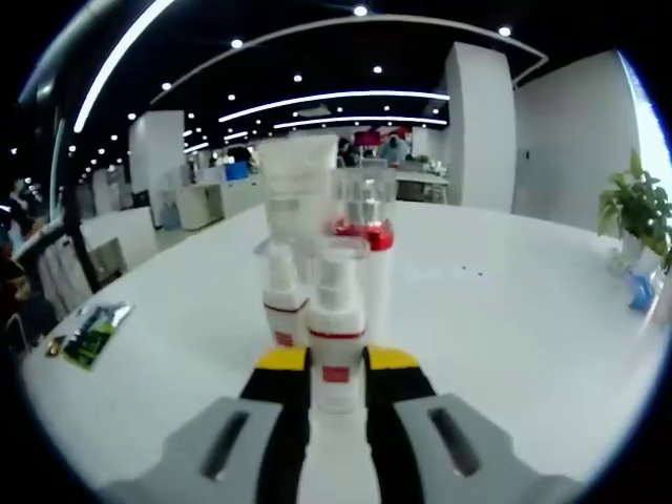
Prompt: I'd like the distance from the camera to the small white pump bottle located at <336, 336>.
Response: 100 mm.

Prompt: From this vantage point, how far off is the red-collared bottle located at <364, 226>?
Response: 126 mm.

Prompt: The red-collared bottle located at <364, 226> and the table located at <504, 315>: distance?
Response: 238 mm.

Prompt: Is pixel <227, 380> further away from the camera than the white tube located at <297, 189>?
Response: Yes.

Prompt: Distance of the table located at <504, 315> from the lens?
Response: 213 mm.

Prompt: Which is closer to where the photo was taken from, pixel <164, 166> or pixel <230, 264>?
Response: Pixel <230, 264>.

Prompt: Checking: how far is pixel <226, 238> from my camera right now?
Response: 510 mm.

